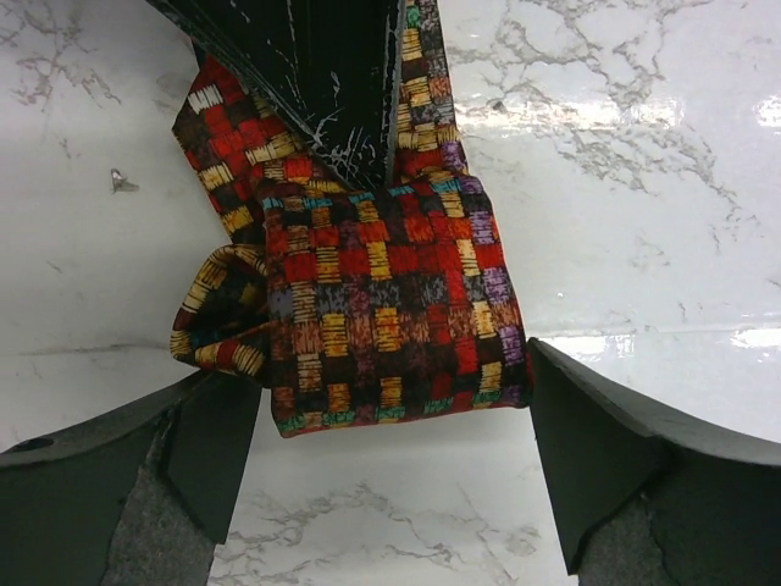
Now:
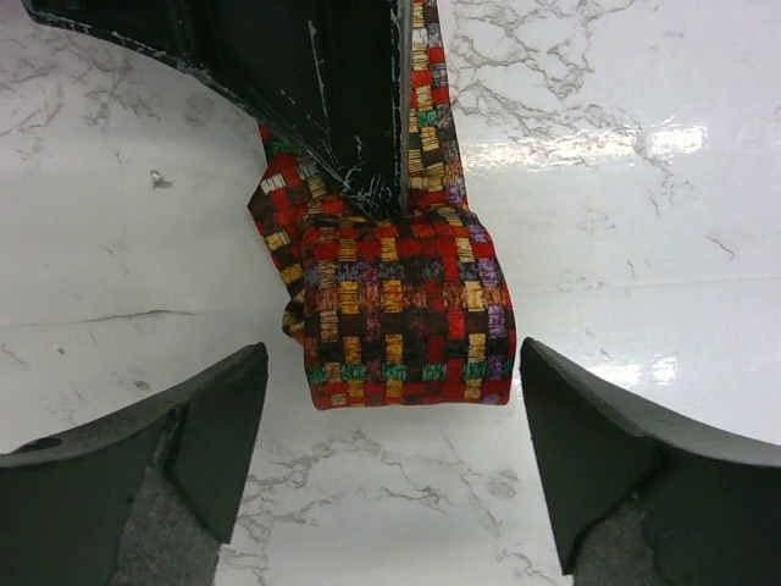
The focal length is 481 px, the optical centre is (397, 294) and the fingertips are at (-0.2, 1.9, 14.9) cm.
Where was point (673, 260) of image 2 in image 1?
[728, 304]
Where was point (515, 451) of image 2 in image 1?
[538, 506]
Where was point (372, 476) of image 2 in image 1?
[377, 533]
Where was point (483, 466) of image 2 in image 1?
[502, 522]
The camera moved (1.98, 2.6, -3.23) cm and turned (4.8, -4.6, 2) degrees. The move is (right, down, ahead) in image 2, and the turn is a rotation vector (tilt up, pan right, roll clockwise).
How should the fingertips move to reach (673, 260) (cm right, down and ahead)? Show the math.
Match in image 1: (728, 304)
Lens distortion: small
With the camera's turn undone = (728, 304) rotated by (-4.8, 4.6, -2) degrees = (791, 333)
Disparity in x = 791 - 673 = 118 px
Pixels from centre = 791 - 397 = 394 px
Depth = (focal length * move right - pixels from centre * move ahead) / disparity = (481 * 1.98 - 394 * (-3.23)) / 118 = (952.38 - (-1272.62)) / 118 = 2225 / 118 = 18.9 cm
Right of the camera = (x - centre x) * depth / focal length = (673 - 397) * 18.9 / 481 = 10.8 cm
Down from the camera = (y - centre y) * depth / focal length = (260 - 294) * 18.9 / 481 = -1.3 cm
From the fingertips = (right, down, depth) - fingertips = (10.8, -1.3, 18.9) - (-0.2, 1.9, 14.9) = (11.0, -3.2, 4.0) cm
Between the fingers? no
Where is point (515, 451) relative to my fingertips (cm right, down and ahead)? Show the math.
Match in image 1: (538, 506)
Lens distortion: small
With the camera's turn undone = (538, 506) rotated by (-4.8, 4.6, -2) degrees = (597, 557)
Disparity in y = 557 - 451 = 106 px
Pixels from centre = 557 - 294 = 263 px
Depth = (focal length * move down - pixels from centre * move ahead) / disparity = (481 * 2.6 - 263 * (-3.23)) / 106 = (1250.6 - (-849.49)) / 106 = 2100.09 / 106 = 19.8 cm
Right of the camera = (x - centre x) * depth / focal length = (515 - 397) * 19.8 / 481 = 4.9 cm
Down from the camera = (y - centre y) * depth / focal length = (451 - 294) * 19.8 / 481 = 6.5 cm
From the fingertips = (right, down, depth) - fingertips = (4.9, 6.5, 19.8) - (-0.2, 1.9, 14.9) = (5.1, 4.6, 4.9) cm
Between the fingers? no
